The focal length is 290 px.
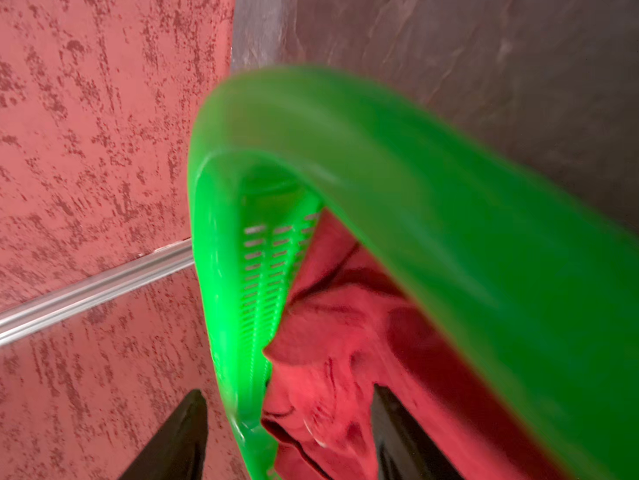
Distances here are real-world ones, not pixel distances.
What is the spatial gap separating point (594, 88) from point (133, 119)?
33.1 cm

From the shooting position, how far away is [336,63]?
0.160m

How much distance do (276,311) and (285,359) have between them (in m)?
0.025

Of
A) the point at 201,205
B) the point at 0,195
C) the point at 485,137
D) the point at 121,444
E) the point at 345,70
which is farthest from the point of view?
the point at 121,444

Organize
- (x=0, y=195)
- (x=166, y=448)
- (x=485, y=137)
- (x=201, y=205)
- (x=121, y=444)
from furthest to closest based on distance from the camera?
1. (x=121, y=444)
2. (x=0, y=195)
3. (x=485, y=137)
4. (x=201, y=205)
5. (x=166, y=448)

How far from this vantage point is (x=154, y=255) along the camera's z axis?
508 millimetres

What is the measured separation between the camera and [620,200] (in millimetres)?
96

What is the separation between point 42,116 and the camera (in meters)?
0.221

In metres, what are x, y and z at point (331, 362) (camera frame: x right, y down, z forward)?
(0.006, 0.062, 0.162)

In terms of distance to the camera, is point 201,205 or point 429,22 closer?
point 201,205

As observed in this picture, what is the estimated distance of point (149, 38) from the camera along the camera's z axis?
8.95 inches

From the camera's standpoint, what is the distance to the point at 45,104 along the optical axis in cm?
21.6

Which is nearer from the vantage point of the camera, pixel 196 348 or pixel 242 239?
pixel 242 239

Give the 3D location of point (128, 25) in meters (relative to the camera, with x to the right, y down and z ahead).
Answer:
(-0.149, -0.156, 0.211)

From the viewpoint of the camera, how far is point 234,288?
0.437ft

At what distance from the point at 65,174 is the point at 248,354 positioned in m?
0.268

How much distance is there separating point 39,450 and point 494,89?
0.611 m

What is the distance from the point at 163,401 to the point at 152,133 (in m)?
0.386

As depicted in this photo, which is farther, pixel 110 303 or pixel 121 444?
pixel 110 303

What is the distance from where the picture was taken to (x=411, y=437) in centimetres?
7.4

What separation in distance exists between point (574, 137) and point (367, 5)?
0.315 ft

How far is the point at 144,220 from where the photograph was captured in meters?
0.415

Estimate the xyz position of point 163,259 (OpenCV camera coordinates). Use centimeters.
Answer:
(-29.2, 3.4, 51.5)
